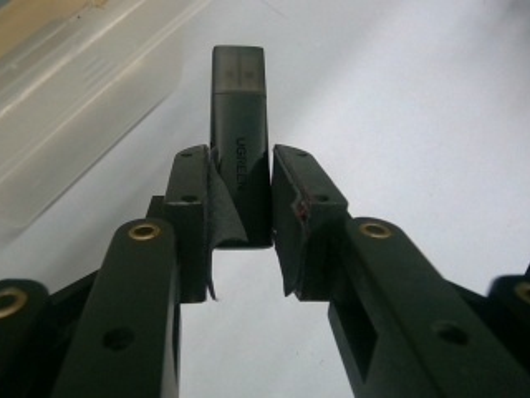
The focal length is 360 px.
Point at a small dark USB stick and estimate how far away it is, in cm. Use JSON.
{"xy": [240, 128], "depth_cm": 9.8}
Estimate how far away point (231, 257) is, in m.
0.193
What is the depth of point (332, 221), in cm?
8.1
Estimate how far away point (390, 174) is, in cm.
21.9
